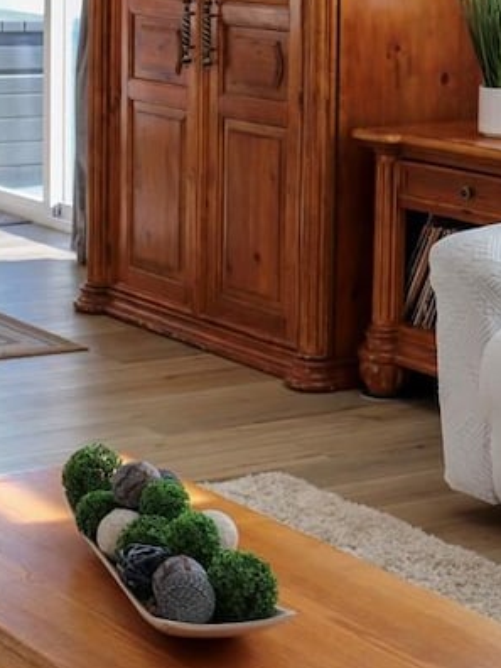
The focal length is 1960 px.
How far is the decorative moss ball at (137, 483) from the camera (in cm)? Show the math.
Edges: (110, 480), (158, 480)
Real span ~ 6.5 cm
Span in pixels = 158 - 110 = 48 px
Distance from the camera = focal length * real span / span in pixels = 1960 * 6.5 / 48 = 265.4 cm
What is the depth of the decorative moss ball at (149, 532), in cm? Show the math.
Edges: (122, 532), (173, 532)
Real span ~ 6.6 cm
Span in pixels = 173 - 122 = 51 px
Distance from the camera = focal length * real span / span in pixels = 1960 * 6.6 / 51 = 253.6 cm
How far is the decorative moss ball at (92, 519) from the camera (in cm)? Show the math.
Edges: (106, 490), (80, 532)
Real span ~ 6.7 cm
Span in pixels = sqrt((106 - 80)**2 + (532 - 490)**2) = 49 px
Distance from the camera = focal length * real span / span in pixels = 1960 * 6.7 / 49 = 268.0 cm
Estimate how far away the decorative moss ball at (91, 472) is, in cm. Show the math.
Edges: (62, 486), (120, 456)
Real span ~ 9.1 cm
Span in pixels = sqrt((120 - 62)**2 + (486 - 456)**2) = 65 px
Distance from the camera = focal length * real span / span in pixels = 1960 * 9.1 / 65 = 274.4 cm
